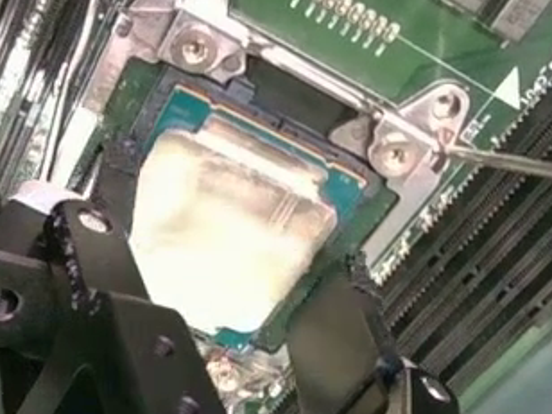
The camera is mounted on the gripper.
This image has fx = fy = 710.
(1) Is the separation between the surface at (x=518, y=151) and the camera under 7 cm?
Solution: no
